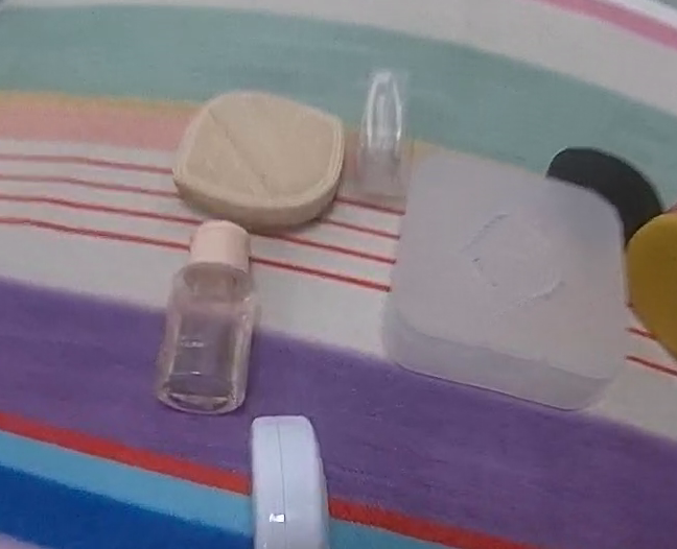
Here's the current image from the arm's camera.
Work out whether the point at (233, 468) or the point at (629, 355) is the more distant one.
The point at (629, 355).
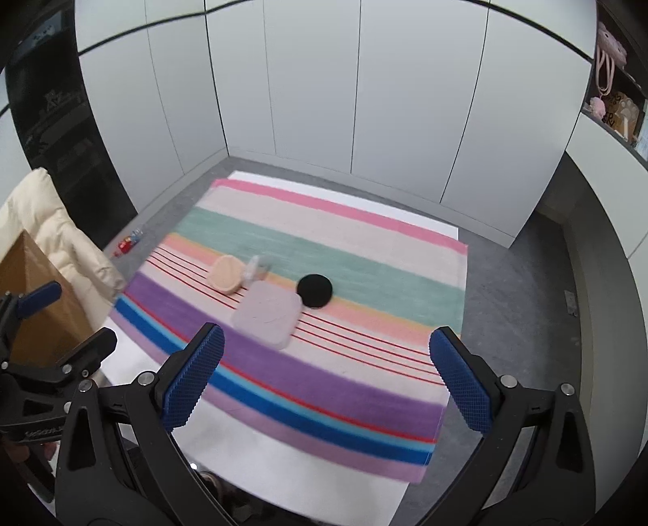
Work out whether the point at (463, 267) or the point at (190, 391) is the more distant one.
The point at (463, 267).
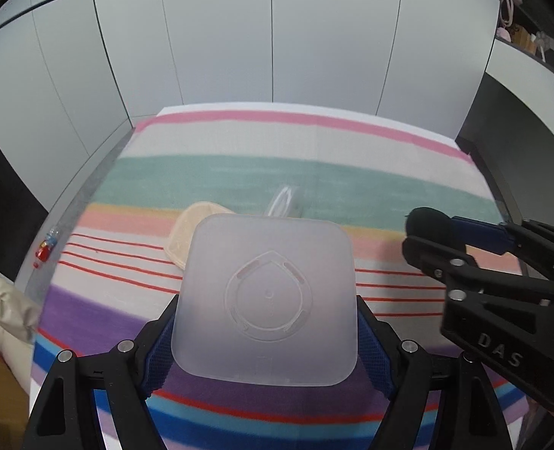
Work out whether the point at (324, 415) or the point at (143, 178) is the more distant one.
The point at (143, 178).
